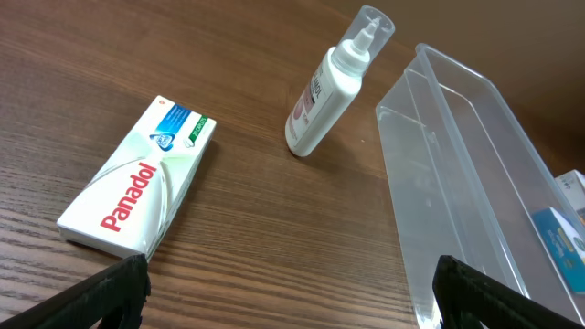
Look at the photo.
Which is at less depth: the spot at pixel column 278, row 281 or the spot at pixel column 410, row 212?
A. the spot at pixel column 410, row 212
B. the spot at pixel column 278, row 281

B

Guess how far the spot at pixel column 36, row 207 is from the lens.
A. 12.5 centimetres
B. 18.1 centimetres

B

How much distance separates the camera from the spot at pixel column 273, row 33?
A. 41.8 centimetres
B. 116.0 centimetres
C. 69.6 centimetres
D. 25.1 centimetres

A

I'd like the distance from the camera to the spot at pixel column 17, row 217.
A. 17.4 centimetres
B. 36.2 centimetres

A

